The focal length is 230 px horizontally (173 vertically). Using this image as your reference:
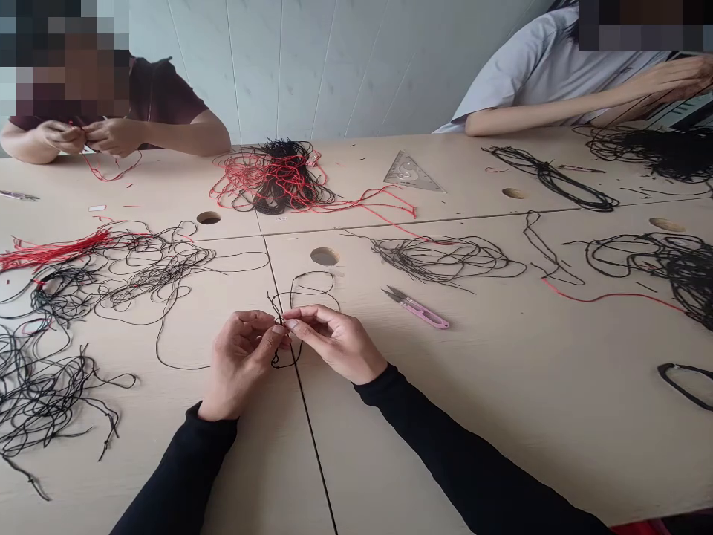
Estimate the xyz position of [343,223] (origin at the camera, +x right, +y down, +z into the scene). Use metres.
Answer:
(-0.030, -0.119, 0.502)

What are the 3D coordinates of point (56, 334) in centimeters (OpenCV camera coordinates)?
(-40.3, 12.7, 20.1)

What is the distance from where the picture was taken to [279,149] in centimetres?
64.9

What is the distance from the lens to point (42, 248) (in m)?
0.256

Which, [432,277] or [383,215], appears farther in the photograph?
[383,215]

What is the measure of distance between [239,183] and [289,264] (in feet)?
1.076

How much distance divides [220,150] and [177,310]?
0.607 meters

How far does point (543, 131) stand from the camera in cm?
100.2

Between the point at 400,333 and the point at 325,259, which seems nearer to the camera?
the point at 400,333

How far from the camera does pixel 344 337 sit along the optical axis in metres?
0.269

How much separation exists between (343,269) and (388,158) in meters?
0.516

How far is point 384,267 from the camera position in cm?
44.8

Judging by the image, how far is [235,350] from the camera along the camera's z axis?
8.70 inches

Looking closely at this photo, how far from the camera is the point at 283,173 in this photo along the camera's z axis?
0.563 m

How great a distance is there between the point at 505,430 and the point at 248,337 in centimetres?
31.3

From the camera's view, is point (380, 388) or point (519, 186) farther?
point (519, 186)

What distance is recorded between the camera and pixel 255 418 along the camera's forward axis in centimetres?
23.2

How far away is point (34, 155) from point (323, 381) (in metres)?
0.889

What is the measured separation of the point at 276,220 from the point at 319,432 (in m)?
0.443

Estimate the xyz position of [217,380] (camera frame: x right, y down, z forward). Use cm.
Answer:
(-13.3, 15.2, 20.2)

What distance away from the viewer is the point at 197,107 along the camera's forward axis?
0.511m
